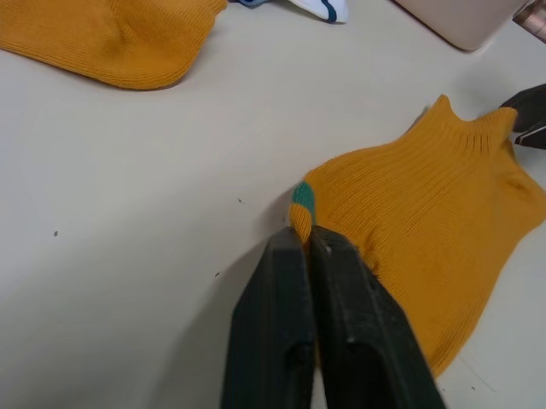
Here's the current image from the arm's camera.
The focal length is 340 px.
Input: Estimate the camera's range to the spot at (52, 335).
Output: 7.5 centimeters
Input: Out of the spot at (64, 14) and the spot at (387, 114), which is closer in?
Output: the spot at (64, 14)
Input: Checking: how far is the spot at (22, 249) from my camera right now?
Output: 8.3 centimeters
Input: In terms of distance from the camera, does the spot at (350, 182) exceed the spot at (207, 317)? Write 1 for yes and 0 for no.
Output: 1
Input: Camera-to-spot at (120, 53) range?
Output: 12.8 centimeters
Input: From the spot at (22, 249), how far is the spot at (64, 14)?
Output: 9.0 centimeters
